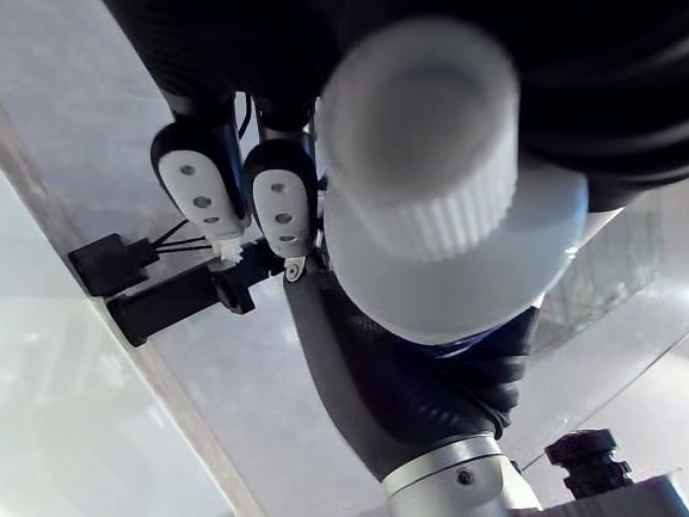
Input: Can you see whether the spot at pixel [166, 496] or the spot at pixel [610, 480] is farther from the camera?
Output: The spot at pixel [166, 496]
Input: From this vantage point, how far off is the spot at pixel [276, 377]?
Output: About 44.8 centimetres
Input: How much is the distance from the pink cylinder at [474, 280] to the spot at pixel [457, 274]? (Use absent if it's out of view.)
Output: absent
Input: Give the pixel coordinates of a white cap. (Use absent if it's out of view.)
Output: [420, 148]
